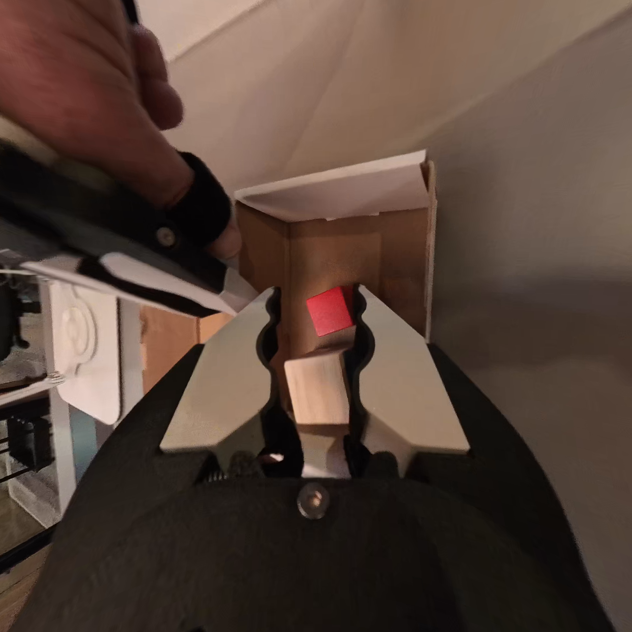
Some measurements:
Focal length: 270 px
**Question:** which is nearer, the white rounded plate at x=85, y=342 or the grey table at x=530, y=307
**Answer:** The grey table is nearer.

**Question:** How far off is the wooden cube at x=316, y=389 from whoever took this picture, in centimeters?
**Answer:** Somewhere near 15.2 cm.

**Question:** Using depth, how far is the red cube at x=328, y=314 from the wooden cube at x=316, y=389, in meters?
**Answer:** Straight line: 0.045 m.

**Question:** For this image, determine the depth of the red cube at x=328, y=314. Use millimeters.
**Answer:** I'd estimate 161 mm.

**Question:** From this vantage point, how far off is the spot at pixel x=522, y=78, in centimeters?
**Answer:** It's roughly 13.2 cm from the lens.

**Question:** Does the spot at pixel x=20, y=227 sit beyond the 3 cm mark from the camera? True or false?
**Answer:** True

